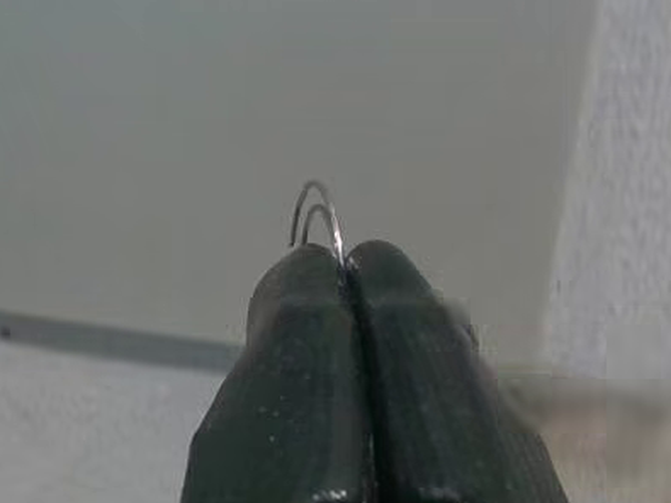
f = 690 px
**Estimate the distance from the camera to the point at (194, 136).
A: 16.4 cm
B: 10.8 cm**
A

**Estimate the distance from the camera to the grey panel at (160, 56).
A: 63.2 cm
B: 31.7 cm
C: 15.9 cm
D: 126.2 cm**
C

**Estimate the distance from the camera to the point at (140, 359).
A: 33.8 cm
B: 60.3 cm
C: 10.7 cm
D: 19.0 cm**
D

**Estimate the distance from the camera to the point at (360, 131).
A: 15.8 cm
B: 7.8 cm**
A

